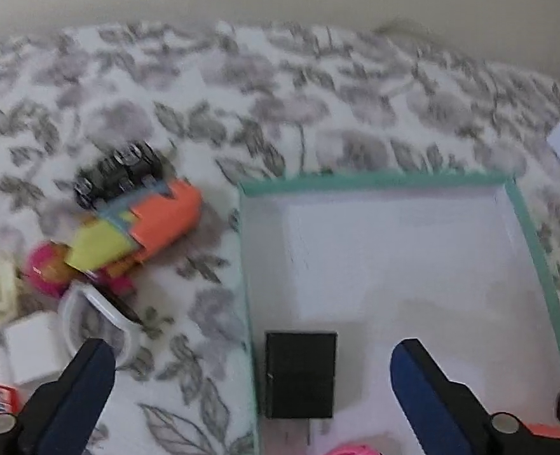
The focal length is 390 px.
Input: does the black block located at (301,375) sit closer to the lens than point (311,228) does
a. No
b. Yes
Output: b
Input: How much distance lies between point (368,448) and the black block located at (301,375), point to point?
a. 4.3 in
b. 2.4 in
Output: b
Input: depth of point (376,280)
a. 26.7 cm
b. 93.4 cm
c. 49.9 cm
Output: a
